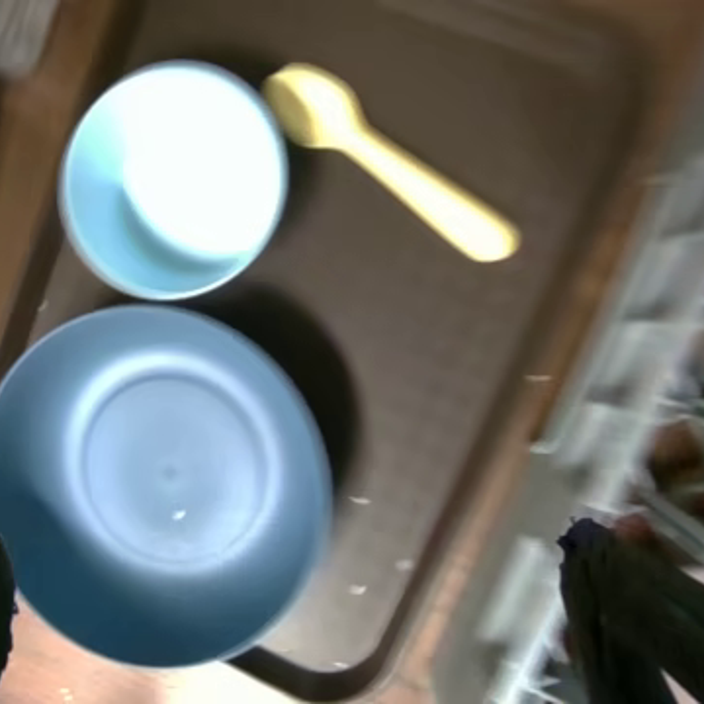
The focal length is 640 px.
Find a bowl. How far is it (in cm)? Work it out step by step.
Pixel: (151, 478)
Opposite edges: (23, 355), (280, 613)
Apparent size = sqrt((280 - 23)^2 + (613 - 355)^2) = 364 px
Real size ≈ 20.2 cm
Distance from the camera = focal length * real size / apparent size = 640 * 20.2 / 364 = 35.5 cm
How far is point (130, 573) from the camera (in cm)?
39.6
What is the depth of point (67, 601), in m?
0.375
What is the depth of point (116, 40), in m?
0.382
